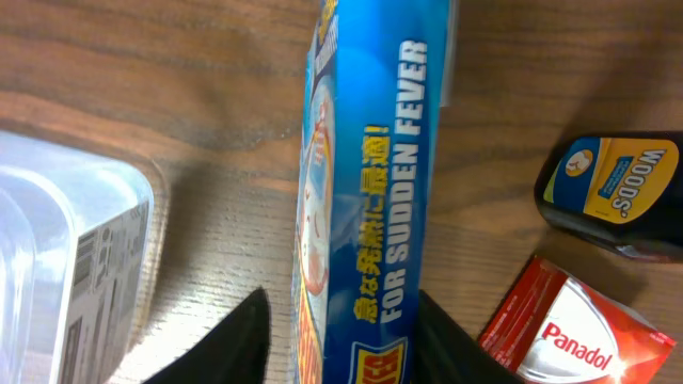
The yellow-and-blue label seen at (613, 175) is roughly 5.2 centimeters across.
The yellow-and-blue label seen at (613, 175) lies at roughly 14.0 centimeters from the camera.
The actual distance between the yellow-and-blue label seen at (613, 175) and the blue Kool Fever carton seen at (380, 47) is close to 12.8 centimeters.
